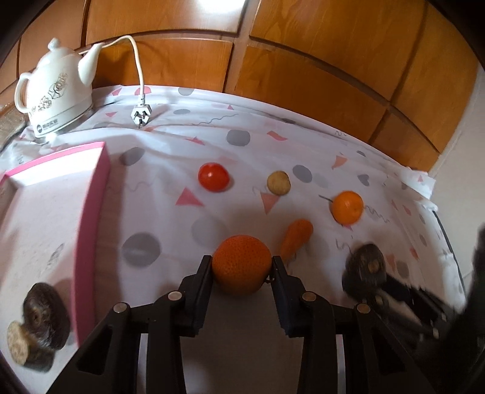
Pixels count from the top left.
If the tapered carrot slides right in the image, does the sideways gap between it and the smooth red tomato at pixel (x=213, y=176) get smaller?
no

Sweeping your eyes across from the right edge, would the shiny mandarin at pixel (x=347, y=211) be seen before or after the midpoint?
before

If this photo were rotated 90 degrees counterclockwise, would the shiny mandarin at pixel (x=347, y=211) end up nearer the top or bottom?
top

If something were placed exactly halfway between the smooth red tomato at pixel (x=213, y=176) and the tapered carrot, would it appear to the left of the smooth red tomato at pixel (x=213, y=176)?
no

